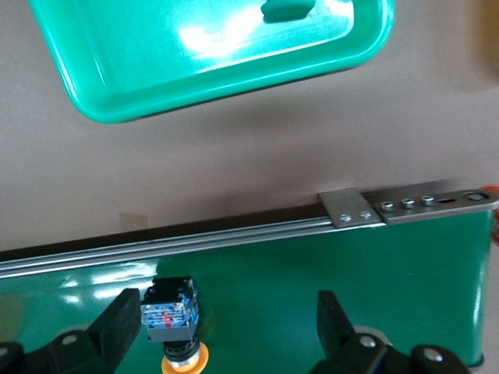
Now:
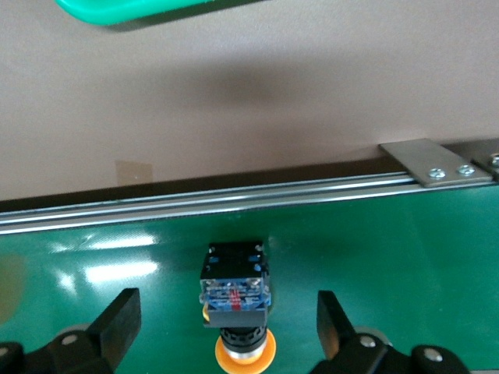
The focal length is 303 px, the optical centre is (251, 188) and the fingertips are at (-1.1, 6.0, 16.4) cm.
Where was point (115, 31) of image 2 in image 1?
[119, 123]
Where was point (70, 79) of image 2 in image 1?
[86, 156]
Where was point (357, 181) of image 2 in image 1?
[286, 226]
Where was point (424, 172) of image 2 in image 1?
[338, 217]
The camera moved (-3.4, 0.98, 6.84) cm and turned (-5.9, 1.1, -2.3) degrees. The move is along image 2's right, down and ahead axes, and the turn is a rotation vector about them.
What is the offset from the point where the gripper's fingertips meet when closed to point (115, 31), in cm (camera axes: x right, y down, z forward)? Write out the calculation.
Match in image 1: (119, 123)
Lens distortion: small
Corrected for the turn = (119, 123) rotated by (5.9, -1.1, 2.3) degrees = (112, 83)
Parallax in y = 83 − 31 = 52 px
Pixels from centre = 83 − 188 = -105 px
Depth = (focal length × move down − pixels from centre × move ahead) / parallax = (303 × 0.98 − (-105) × 6.84) / 52 = (296.94 − (-718.2)) / 52 = 1015.14 / 52 = 19.5 cm
Right of the camera ≈ -8.9 cm
Down from the camera ≈ -10.2 cm
From the fingertips = (right, down, depth) − fingertips = (-8.9, -10.2, 19.5) − (-1.1, 6.0, 16.4) = (-7.8, -16.2, 3.1) cm
Is that point where the fingertips would close? no
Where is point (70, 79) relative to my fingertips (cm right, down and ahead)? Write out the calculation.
Match in image 1: (86, 156)
Lens distortion: small
Corrected for the turn = (86, 156) rotated by (5.9, -1.1, 2.3) degrees = (77, 117)
Parallax in y = 117 − 79 = 38 px
Pixels from centre = 117 − 188 = -71 px
Depth = (focal length × move down − pixels from centre × move ahead) / parallax = (303 × 0.98 − (-71) × 6.84) / 38 = (296.94 − (-485.64)) / 38 = 782.58 / 38 = 20.6 cm
Right of the camera ≈ -12.5 cm
Down from the camera ≈ -7.5 cm
From the fingertips = (right, down, depth) − fingertips = (-12.5, -7.5, 20.6) − (-1.1, 6.0, 16.4) = (-11.4, -13.5, 4.2) cm
Is that point where the fingertips would close? no
